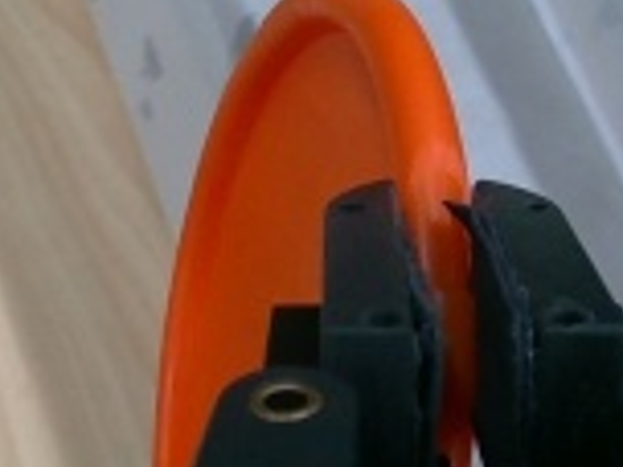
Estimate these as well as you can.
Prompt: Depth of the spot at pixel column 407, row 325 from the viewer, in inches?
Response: 3.2

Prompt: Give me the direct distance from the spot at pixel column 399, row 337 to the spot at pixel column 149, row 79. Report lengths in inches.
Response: 13.3

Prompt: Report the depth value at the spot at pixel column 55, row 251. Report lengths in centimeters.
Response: 43.7

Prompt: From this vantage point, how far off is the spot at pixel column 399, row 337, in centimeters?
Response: 8.1

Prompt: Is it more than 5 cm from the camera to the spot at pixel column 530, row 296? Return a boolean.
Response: True

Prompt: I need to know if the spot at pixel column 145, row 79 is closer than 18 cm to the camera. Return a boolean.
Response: False

